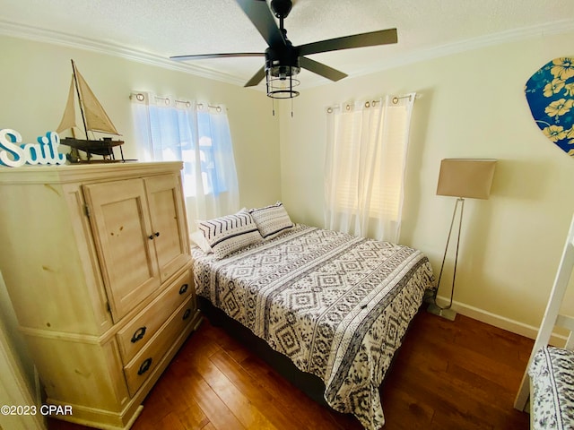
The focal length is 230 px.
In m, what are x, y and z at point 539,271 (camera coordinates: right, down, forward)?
(2.02, 0.46, 1.87)

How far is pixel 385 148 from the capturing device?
92.2 inches

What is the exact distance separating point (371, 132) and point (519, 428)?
238 centimetres

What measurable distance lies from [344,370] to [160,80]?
8.55 ft

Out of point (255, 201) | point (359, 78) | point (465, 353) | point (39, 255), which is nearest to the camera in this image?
point (39, 255)

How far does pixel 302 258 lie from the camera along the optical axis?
211 cm

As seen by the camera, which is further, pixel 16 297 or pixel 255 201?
pixel 255 201

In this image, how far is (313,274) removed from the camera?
183 cm

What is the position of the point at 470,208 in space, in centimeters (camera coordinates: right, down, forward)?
(161, -6, 206)

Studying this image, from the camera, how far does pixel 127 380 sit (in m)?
1.35

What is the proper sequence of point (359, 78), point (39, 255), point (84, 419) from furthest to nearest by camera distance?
1. point (359, 78)
2. point (84, 419)
3. point (39, 255)

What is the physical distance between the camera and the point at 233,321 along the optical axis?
6.20 feet

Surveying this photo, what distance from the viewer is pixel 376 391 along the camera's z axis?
123 cm

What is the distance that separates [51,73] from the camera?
5.05 ft

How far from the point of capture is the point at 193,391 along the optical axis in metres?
1.55

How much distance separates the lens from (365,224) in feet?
8.69

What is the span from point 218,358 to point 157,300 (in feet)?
2.22

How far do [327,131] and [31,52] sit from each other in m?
2.44

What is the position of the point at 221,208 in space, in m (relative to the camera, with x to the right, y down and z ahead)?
(-0.77, -0.08, 2.72)

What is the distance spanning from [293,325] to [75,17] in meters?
2.27

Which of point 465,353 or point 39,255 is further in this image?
point 465,353

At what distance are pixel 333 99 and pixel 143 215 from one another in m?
2.31

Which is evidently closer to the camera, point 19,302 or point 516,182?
point 19,302
